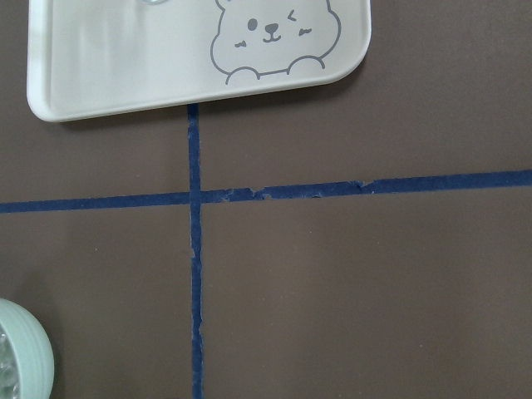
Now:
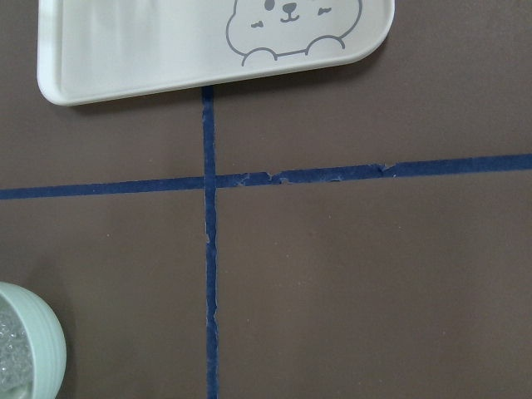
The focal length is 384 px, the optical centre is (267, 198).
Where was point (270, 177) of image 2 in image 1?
[253, 193]
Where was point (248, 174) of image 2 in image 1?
[232, 190]
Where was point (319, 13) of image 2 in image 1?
[300, 34]
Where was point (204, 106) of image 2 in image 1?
[190, 123]
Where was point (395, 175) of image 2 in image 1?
[373, 192]
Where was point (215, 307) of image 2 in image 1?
[200, 320]
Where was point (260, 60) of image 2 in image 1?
[243, 79]
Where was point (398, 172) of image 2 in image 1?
[376, 189]
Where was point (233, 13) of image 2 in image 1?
[218, 33]
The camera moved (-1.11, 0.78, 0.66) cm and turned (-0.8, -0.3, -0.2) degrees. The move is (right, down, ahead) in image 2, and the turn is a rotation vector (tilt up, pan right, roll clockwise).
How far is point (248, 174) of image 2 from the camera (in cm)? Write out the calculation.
Match in image 1: (232, 190)
Lens distortion: small
With the camera's turn undone = (232, 190) rotated by (0.8, 0.3, 0.2) degrees = (234, 185)
Parallax in x = 234 − 248 = -14 px
Pixels from centre = 234 − 267 = -33 px
Depth = (focal length × move right − pixels from centre × move ahead) ÷ parallax = (384 × (-1.11) − (-33) × 0.66) ÷ (-14) = (-426.24 − (-21.78)) ÷ (-14) = -404.46 ÷ (-14) = 28.9 cm
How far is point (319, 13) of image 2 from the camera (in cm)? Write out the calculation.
Match in image 1: (300, 34)
Lens distortion: small
With the camera's turn undone = (300, 34) rotated by (0.8, 0.3, 0.2) degrees = (303, 28)
Parallax in x = 303 − 319 = -16 px
Pixels from centre = 303 − 267 = 36 px
Depth = (focal length × move right − pixels from centre × move ahead) ÷ parallax = (384 × (-1.11) − 36 × 0.66) ÷ (-16) = (-426.24 − 23.76) ÷ (-16) = -450 ÷ (-16) = 28.1 cm
